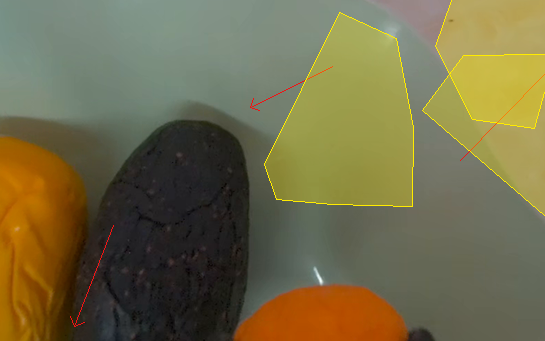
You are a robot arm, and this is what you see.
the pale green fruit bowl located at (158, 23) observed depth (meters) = 0.131
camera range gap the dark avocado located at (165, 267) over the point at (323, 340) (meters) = 0.041
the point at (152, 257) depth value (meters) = 0.127
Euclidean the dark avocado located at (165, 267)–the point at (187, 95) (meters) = 0.049
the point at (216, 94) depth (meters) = 0.144
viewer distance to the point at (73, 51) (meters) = 0.136
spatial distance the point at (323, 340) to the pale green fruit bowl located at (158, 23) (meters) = 0.090
